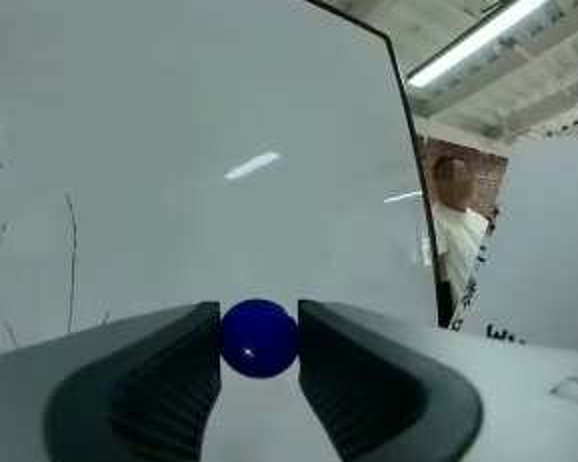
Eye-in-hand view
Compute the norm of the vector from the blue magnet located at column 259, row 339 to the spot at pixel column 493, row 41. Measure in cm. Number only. 236.4
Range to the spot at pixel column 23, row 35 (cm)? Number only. 20.5
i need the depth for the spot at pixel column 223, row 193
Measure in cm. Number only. 33.0
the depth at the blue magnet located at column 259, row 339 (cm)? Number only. 10.5
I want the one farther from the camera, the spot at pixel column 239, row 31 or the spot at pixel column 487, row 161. spot at pixel column 487, row 161
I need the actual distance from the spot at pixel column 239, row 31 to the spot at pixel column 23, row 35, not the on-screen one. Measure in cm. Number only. 29.1
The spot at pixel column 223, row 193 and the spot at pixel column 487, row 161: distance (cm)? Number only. 440.9
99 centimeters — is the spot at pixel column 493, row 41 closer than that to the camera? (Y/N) N
